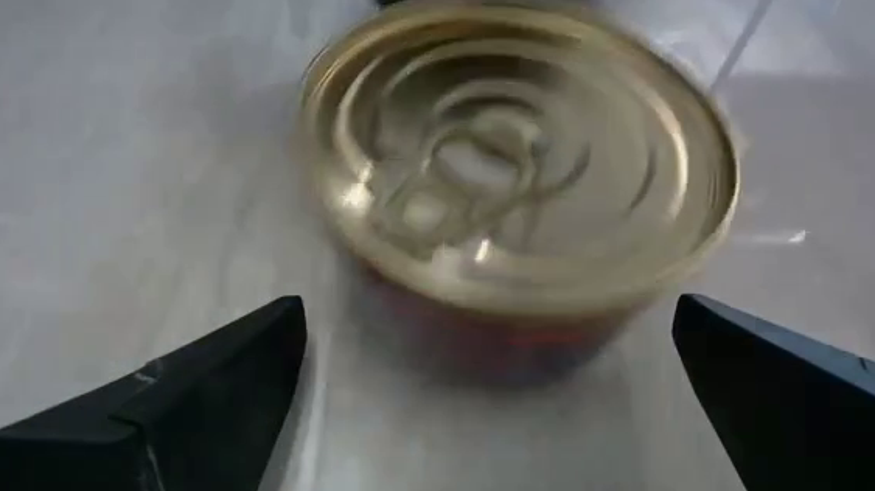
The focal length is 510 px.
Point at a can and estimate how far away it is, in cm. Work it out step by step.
Position in the image: (442, 129)
Edge pixels: (299, 135), (737, 182)
Size in pixels = sqrt((737 - 299)^2 + (182 - 135)^2) = 441 px
Real size: about 7.3 cm
Distance = focal length * real size / size in pixels = 510 * 7.3 / 441 = 8.4 cm
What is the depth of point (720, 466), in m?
0.10
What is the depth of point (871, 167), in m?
0.16
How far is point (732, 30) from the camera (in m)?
0.20
